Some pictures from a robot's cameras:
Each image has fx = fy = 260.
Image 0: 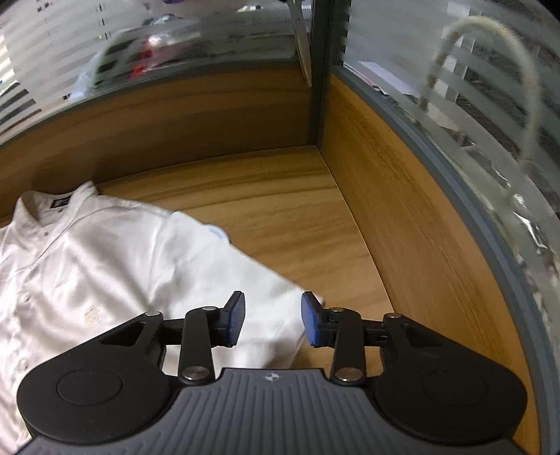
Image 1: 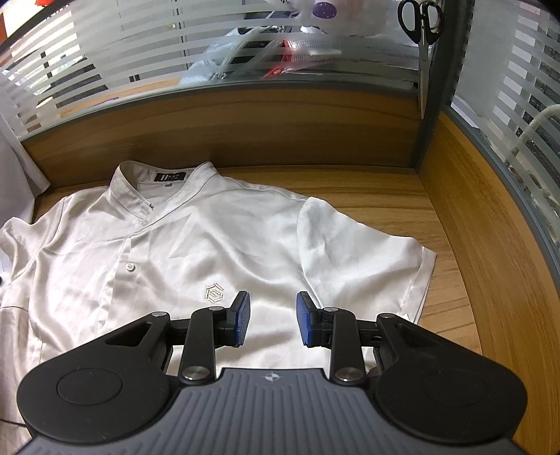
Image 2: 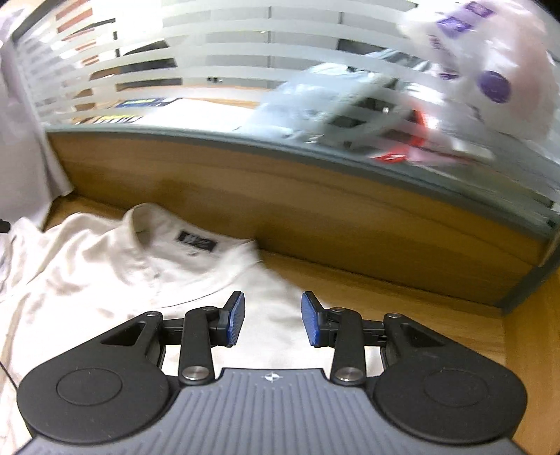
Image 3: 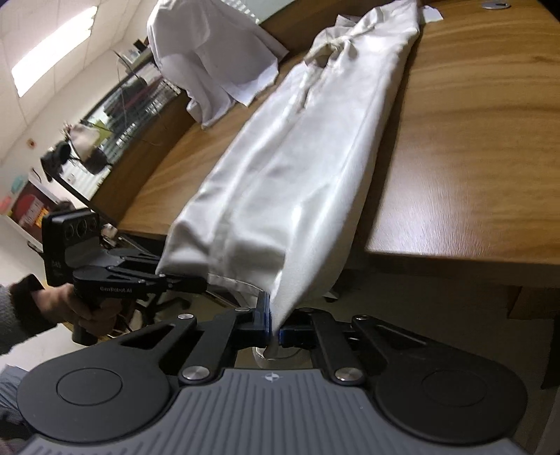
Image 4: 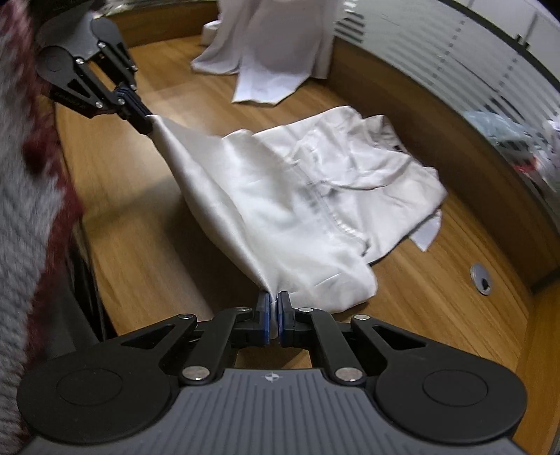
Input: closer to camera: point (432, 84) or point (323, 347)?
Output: point (323, 347)
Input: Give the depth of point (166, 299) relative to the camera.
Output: 240 mm
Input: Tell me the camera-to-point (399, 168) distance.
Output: 394 mm
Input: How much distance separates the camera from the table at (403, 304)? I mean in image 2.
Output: 249 mm
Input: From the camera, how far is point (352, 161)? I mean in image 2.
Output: 190 mm
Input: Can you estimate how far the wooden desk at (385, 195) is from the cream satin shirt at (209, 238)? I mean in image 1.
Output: 238 mm
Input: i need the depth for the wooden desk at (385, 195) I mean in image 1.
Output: 336 mm
